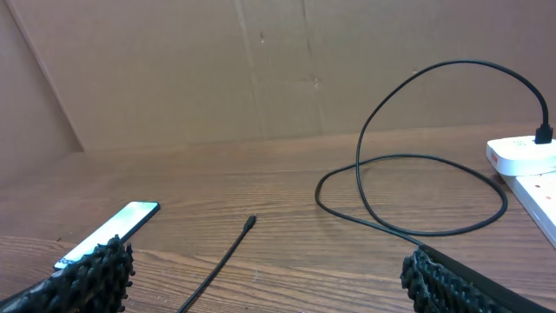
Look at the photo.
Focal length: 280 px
Depth to the socket located at (530, 169), please. Give it in mm.
Answer: 331 millimetres
For the socket located at (530, 169), what's the left/right correction for the gripper? Give it in mm.
Answer: Right: 301 millimetres
